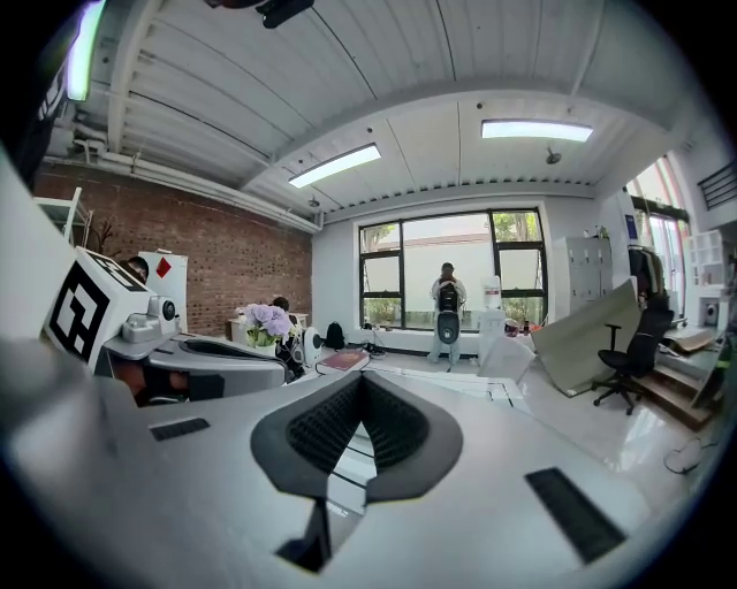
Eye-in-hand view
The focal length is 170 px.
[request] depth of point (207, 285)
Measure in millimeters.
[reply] ~2037 millimeters
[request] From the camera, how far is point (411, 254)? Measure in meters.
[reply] ~3.346 meters
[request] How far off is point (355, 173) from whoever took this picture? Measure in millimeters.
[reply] ~2386 millimeters
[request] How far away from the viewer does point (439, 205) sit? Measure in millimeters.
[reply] ~2805 millimeters
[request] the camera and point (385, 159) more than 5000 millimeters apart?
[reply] No
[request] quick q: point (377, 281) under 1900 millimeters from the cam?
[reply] No
